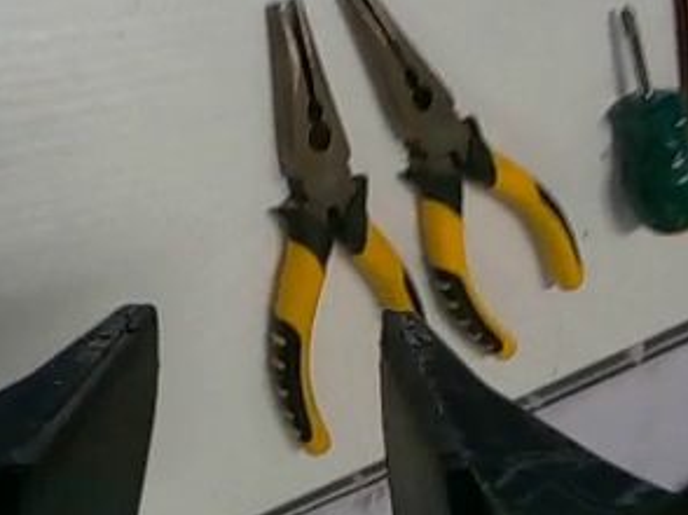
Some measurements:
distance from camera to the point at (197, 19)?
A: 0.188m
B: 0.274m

B

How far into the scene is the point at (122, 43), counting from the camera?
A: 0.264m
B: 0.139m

A

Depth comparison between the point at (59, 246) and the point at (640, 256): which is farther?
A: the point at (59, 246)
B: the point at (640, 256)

B

